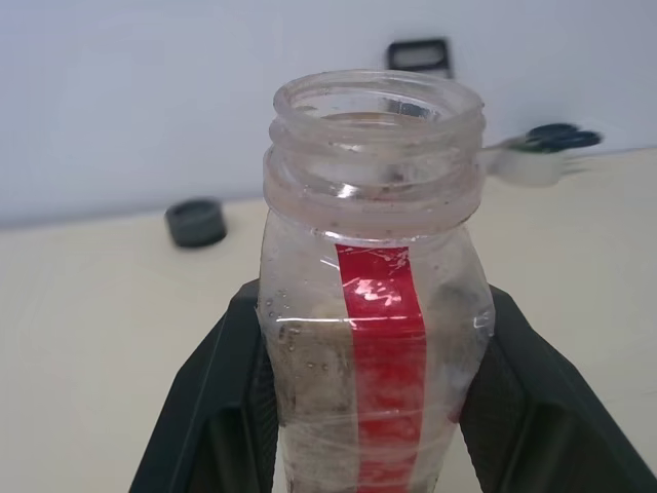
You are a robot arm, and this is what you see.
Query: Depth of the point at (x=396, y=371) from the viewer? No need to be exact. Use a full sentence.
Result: The depth at the point at (x=396, y=371) is 6 cm.
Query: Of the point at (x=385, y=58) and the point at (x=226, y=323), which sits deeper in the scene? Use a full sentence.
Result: From the camera's viewpoint, the farther of the point at (x=385, y=58) and the point at (x=226, y=323) is the point at (x=385, y=58).
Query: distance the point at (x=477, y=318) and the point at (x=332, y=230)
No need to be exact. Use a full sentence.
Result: The straight-line distance between the point at (x=477, y=318) and the point at (x=332, y=230) is 3 cm.
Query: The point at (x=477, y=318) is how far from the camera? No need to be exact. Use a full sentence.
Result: The point at (x=477, y=318) lies at roughly 7 cm from the camera.
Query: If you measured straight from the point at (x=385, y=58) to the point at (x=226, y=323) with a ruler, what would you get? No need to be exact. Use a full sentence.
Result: The point at (x=385, y=58) and the point at (x=226, y=323) are 56 cm apart.
